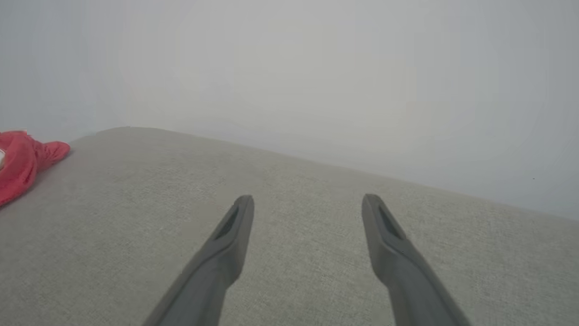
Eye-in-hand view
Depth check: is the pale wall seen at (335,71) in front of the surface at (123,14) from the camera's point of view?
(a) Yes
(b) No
(a)
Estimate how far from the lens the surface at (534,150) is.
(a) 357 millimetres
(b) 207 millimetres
(a)
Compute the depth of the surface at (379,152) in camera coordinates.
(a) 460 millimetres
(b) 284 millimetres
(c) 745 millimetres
(a)
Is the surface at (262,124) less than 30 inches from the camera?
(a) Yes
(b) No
(a)
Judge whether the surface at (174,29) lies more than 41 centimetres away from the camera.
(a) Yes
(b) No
(a)
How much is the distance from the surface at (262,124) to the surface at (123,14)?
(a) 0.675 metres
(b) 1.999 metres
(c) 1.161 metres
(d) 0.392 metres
(d)
